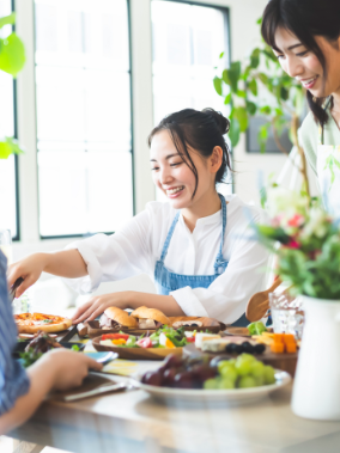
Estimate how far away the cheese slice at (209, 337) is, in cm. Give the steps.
Edge pixels: (195, 336), (220, 338)
True size ≈ 5.0 cm
Size in pixels = √((220 - 195)² + (338 - 336)²) = 25 px
Focal length ≈ 600 px
Distance = focal length · true size / size in pixels = 600 · 5.0 / 25 = 120.0 cm
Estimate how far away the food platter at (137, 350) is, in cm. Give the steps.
Edge pixels: (92, 340), (181, 353)
True size ≈ 18.0 cm
Size in pixels = √((181 - 92)² + (353 - 340)²) = 90 px
Distance = focal length · true size / size in pixels = 600 · 18.0 / 90 = 120.0 cm
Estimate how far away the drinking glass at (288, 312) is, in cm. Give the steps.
Edge pixels: (289, 293), (296, 339)
True size ≈ 10.0 cm
Size in pixels = √((296 - 289)² + (339 - 293)²) = 47 px
Distance = focal length · true size / size in pixels = 600 · 10.0 / 47 = 127.7 cm
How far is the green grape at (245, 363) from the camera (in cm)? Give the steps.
Edge pixels: (245, 353), (245, 375)
True size ≈ 3.5 cm
Size in pixels = 375 - 353 = 22 px
Distance = focal length · true size / size in pixels = 600 · 3.5 / 22 = 95.5 cm
